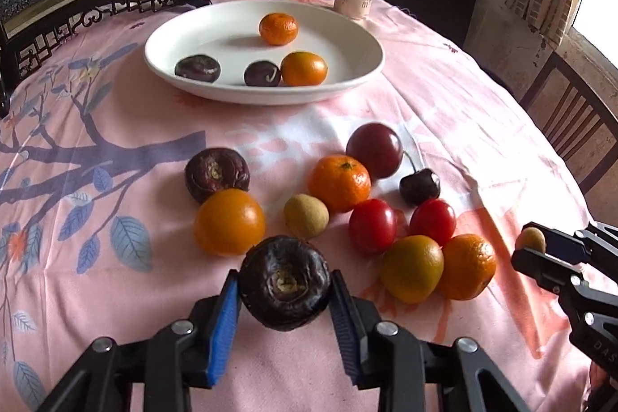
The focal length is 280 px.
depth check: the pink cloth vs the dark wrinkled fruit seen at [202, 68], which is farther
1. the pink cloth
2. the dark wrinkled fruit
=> 2
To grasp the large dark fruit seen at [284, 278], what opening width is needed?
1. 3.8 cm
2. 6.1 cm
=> 1
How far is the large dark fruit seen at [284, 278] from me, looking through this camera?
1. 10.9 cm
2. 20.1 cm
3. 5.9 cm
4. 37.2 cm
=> 1
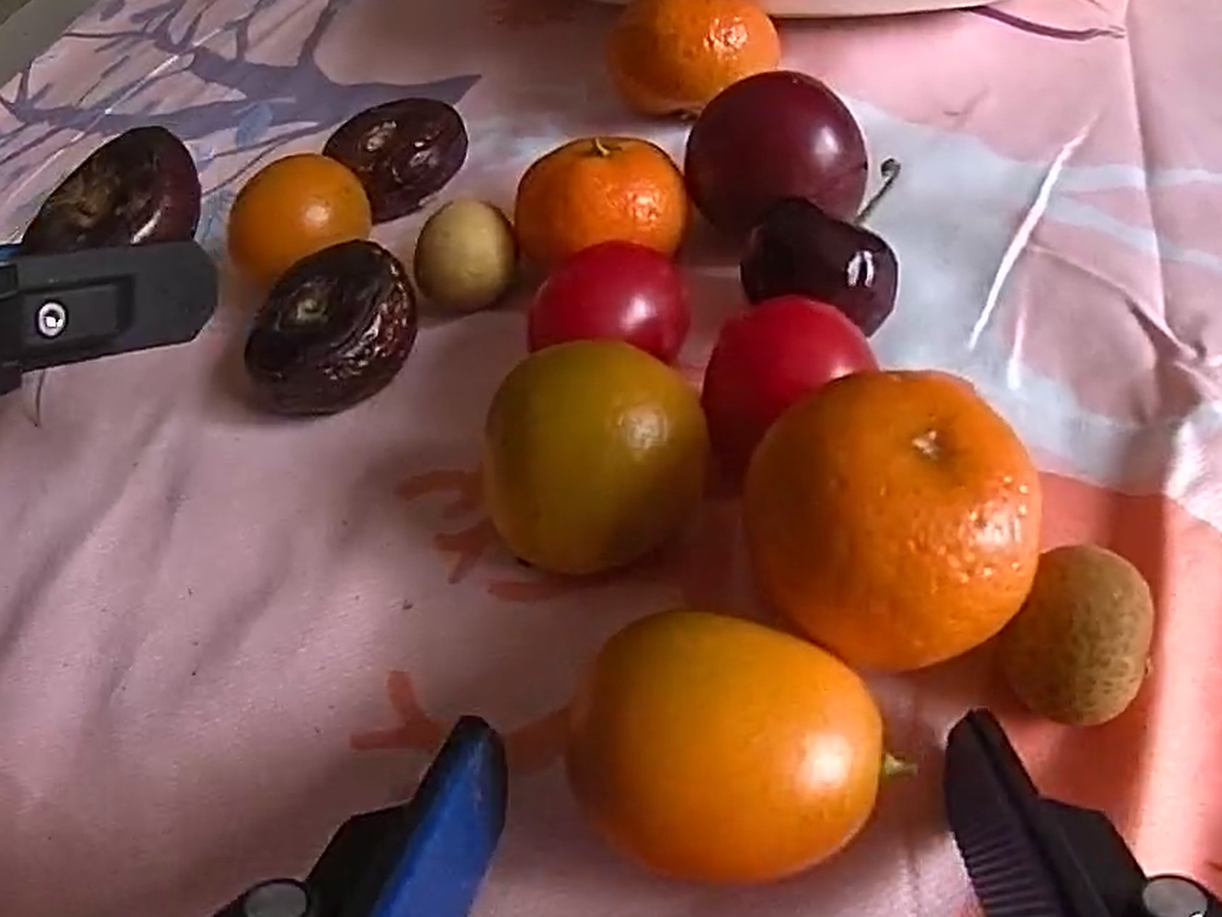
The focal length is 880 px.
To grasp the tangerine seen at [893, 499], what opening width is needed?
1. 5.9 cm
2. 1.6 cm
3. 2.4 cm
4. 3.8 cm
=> 4
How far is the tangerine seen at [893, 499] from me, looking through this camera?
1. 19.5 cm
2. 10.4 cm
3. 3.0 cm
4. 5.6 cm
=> 2
